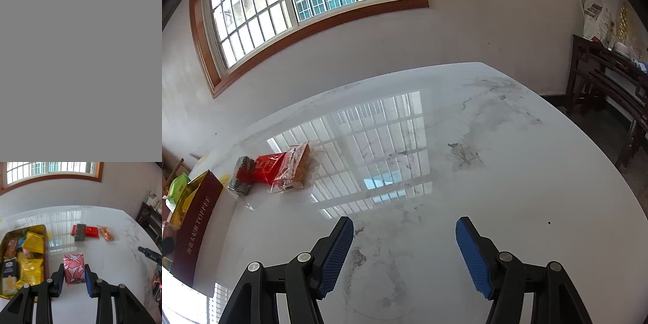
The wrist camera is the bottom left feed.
Operator: the depth at the grey speckled packet at pixel (x=80, y=232)? Reply in plain English.
Robot: Somewhere near 10.1 in.
Operator: More than 2 in wide: is that true of the pink-and-white wrapped snack block at pixel (x=74, y=268)?
Robot: no
Operator: What's the straight distance from the grey speckled packet at pixel (x=80, y=232) over to the white marble table at pixel (x=117, y=267)? Reply in plain English.
Robot: Straight line: 6.7 in.
Operator: How do the red packet at pixel (x=92, y=232) and the gold tin at pixel (x=43, y=248) compare, which is closer to the camera? Reply in plain English.
Robot: The gold tin is closer.
